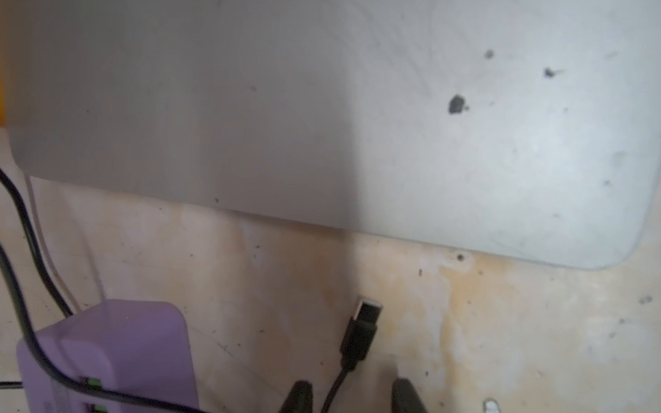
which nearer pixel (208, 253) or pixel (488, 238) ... Pixel (488, 238)
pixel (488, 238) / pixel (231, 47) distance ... 8.7 cm
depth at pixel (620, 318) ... 7.8 cm
